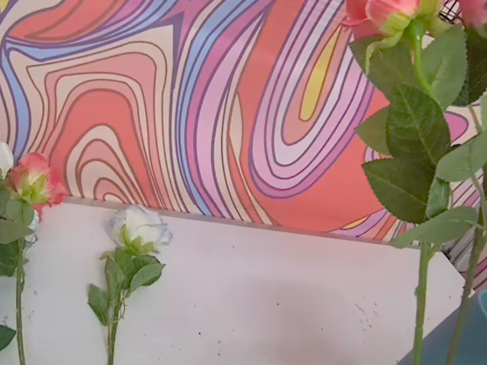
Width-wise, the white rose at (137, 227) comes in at 0.065 metres.
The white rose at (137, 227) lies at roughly 0.589 metres from the camera.
